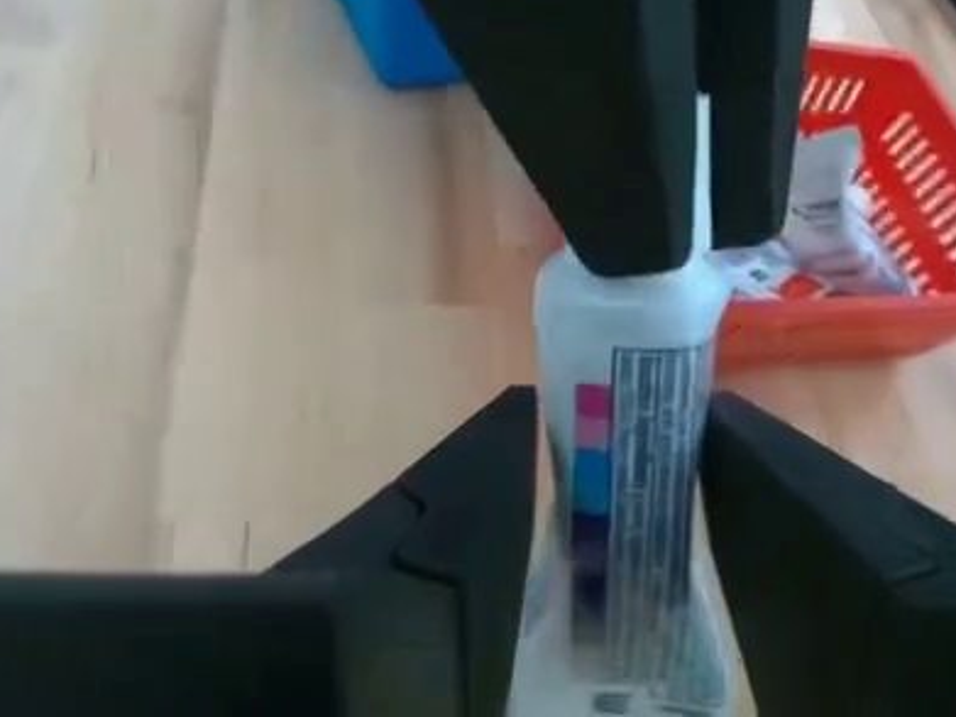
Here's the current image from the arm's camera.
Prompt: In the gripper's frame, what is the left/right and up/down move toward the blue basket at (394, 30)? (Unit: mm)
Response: 66 mm left and 40 mm up

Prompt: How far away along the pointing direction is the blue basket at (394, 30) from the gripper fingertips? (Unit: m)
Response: ~0.19 m

